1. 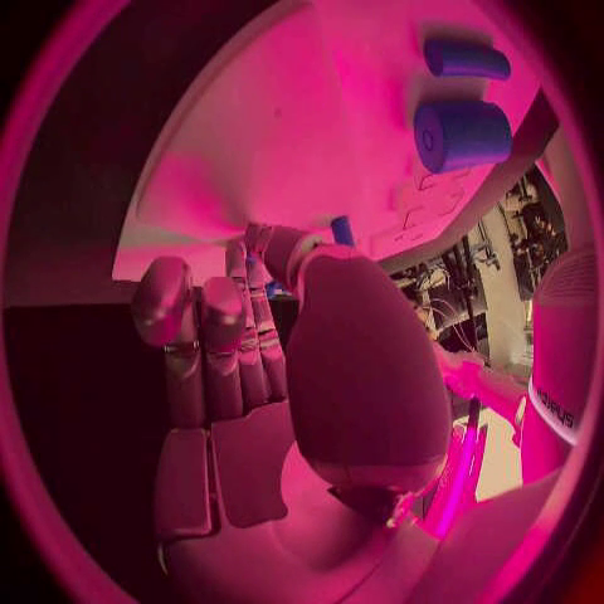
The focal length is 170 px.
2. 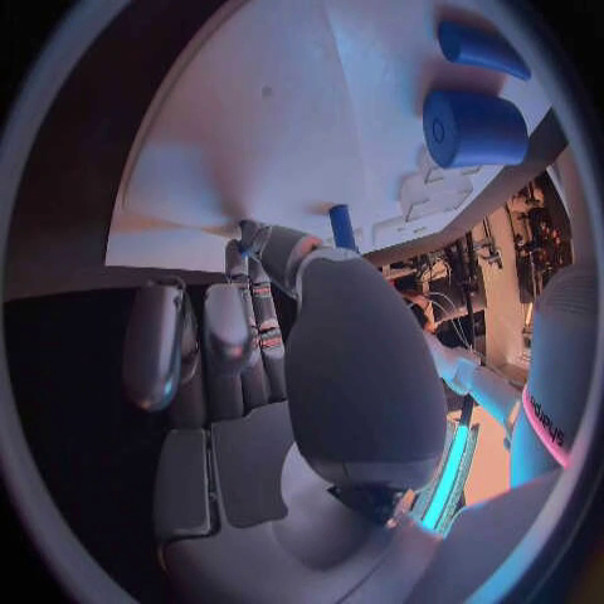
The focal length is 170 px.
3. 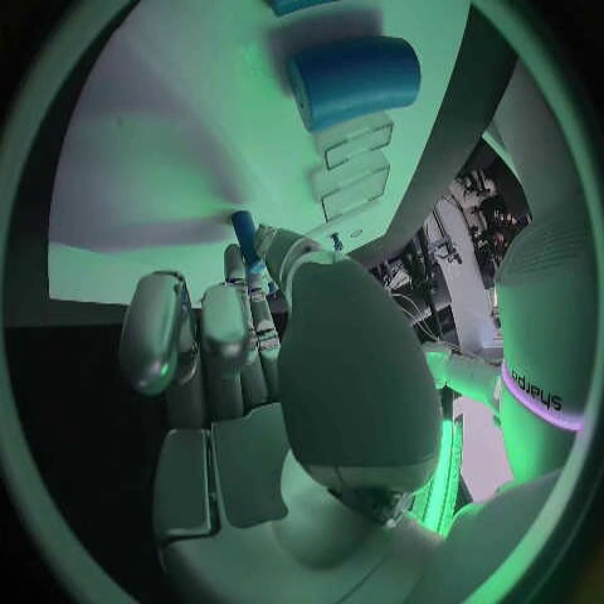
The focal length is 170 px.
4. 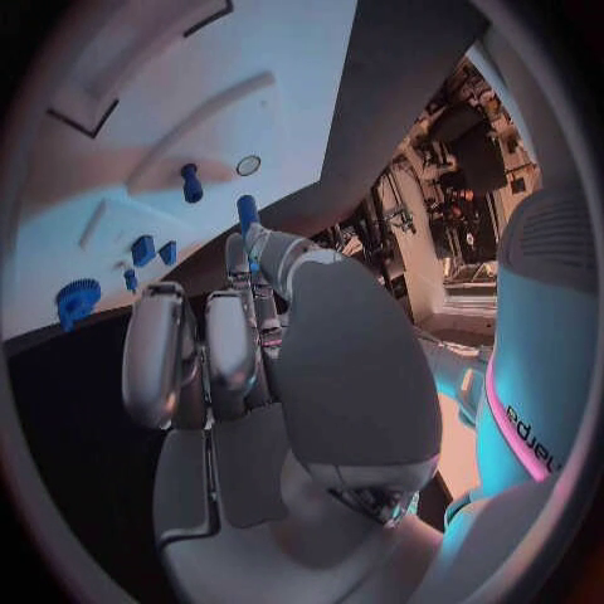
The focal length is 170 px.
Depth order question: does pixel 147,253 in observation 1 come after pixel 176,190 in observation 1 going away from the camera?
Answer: Yep
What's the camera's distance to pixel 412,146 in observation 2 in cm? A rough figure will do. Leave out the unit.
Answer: 8
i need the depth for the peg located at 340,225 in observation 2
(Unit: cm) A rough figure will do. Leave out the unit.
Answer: 12
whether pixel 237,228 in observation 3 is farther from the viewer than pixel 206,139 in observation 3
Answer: Yep
